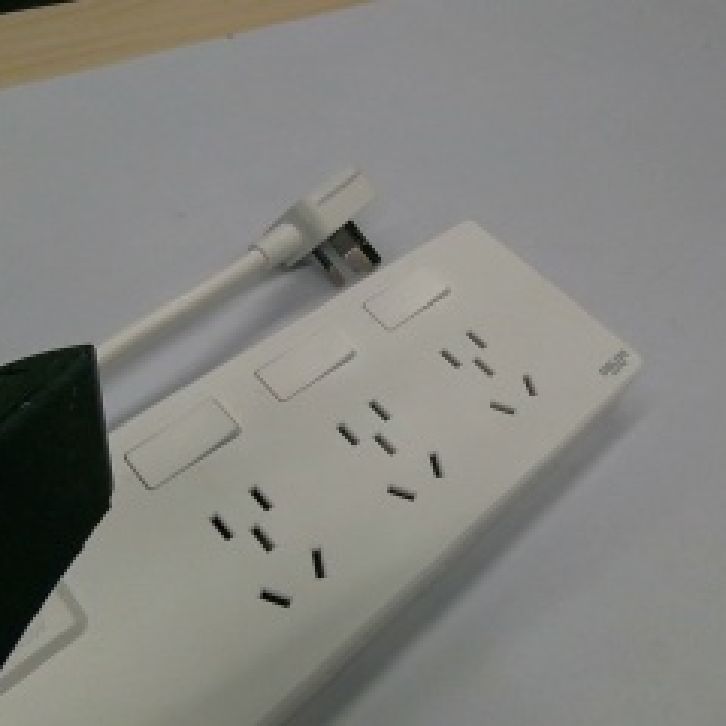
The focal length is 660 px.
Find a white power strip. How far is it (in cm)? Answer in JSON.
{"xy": [316, 473], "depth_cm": 18.0}
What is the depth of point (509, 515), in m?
0.207
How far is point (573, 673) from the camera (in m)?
0.183
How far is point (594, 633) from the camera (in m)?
0.190
